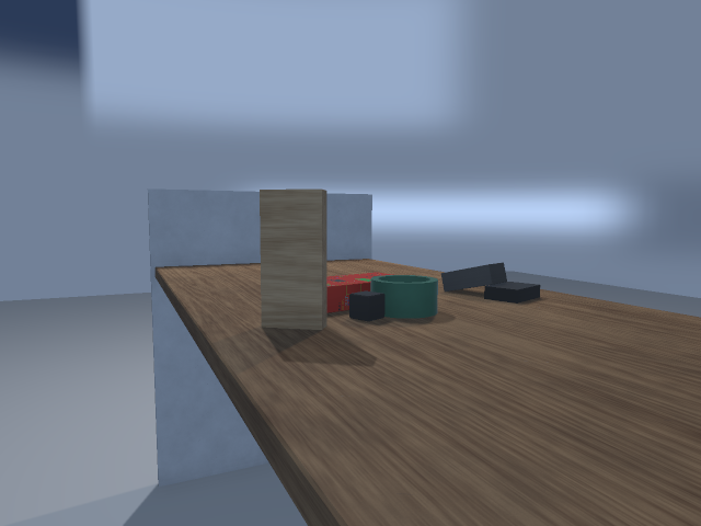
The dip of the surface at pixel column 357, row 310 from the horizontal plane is 90°.
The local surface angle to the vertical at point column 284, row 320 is 0°.
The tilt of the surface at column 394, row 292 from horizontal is 90°.
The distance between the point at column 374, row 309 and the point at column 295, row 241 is 145 millimeters.
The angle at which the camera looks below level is 6°.
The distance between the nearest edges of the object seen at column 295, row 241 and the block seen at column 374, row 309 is 54 millimeters.
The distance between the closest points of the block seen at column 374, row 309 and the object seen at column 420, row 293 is 7 millimeters.
